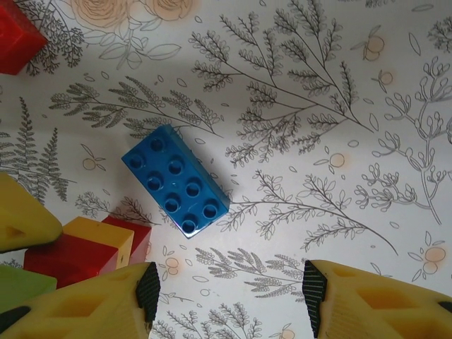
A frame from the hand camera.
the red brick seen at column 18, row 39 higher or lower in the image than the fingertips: higher
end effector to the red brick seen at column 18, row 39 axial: 9.5 cm
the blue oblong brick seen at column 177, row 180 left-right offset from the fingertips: 3.0 cm left
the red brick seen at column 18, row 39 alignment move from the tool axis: 11.4 cm left; 7.3 cm up
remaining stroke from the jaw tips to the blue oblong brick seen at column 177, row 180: 7.3 cm
